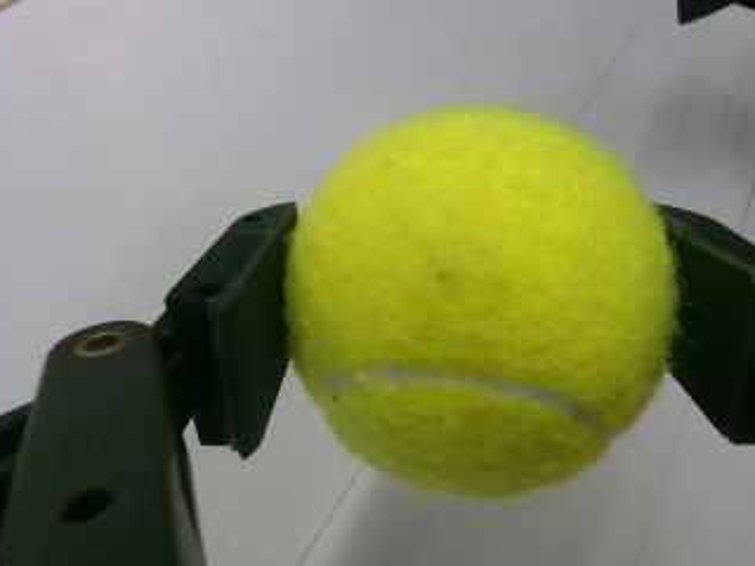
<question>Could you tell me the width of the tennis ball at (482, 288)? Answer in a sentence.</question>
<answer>Edge to edge, the tennis ball at (482, 288) spans 0.054m.</answer>
